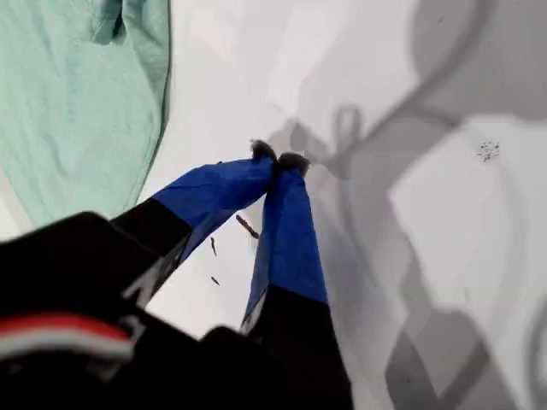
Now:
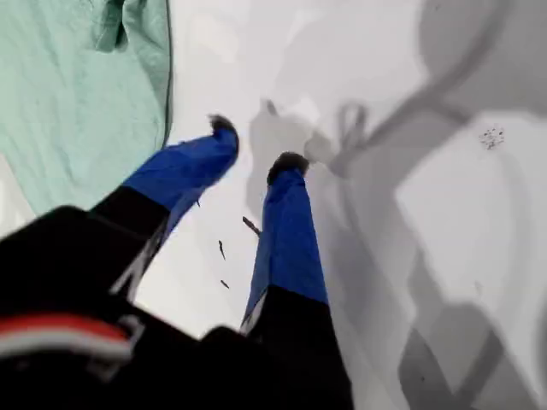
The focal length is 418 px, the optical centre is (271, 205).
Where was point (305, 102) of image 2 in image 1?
[305, 106]
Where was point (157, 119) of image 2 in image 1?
[153, 115]
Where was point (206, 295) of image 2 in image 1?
[196, 291]
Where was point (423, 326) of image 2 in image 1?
[412, 329]
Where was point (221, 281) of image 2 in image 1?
[212, 278]
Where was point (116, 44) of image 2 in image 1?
[113, 36]
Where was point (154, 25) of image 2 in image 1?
[154, 21]
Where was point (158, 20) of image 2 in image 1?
[159, 17]
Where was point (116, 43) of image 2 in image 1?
[113, 35]
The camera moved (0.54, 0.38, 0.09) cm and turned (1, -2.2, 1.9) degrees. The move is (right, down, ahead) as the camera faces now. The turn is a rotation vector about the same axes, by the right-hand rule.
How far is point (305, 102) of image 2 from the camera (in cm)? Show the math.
Match in image 1: (305, 106)
Lens distortion: small
Without the rotation = (305, 106) rotated by (-1, 2.2, -1.9) degrees = (318, 112)
Disparity in x = 318 − 305 = 13 px
Pixels from centre = 318 − 271 = 47 px
Depth = (focal length × move right − pixels from centre × move ahead) ÷ disparity = (418 × 0.54 − 47 × 0.09) ÷ 13 = (225.72 − 4.23) ÷ 13 = 221.49 ÷ 13 = 17.0 cm
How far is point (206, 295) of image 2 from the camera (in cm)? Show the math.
Match in image 1: (196, 291)
Lens distortion: small
Without the rotation = (196, 291) rotated by (-1, 2.2, -1.9) degrees = (215, 300)
Disparity in x = 215 − 206 = 9 px, too small to triangulate
Estimated depth ≈ 23.6 cm
